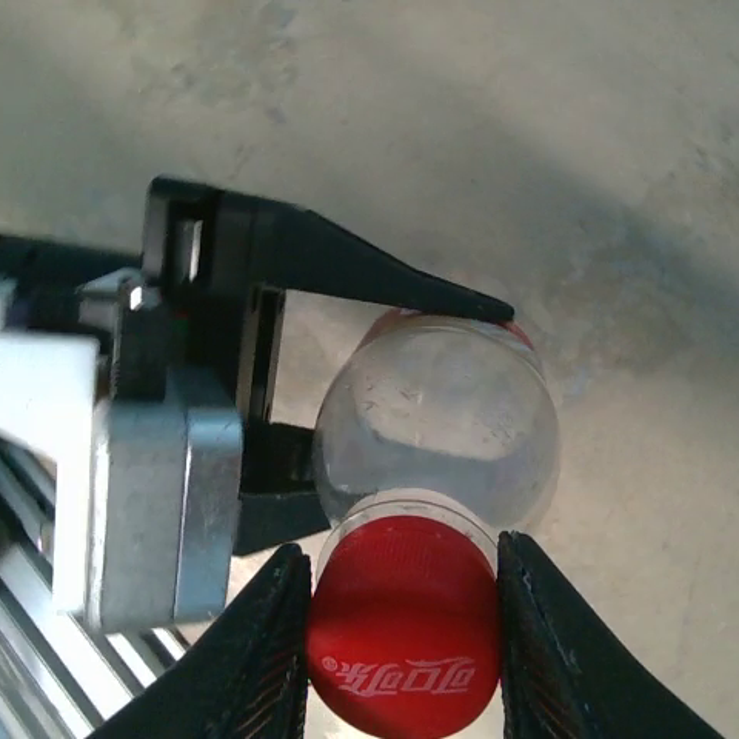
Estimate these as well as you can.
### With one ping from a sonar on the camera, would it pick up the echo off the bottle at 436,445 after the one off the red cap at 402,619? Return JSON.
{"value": "yes"}

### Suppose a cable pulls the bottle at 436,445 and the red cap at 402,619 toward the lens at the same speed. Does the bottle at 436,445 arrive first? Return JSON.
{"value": "no"}

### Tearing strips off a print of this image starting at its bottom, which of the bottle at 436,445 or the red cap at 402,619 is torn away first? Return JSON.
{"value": "the red cap"}

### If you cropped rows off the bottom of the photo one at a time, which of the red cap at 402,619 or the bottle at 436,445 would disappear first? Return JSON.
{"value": "the red cap"}

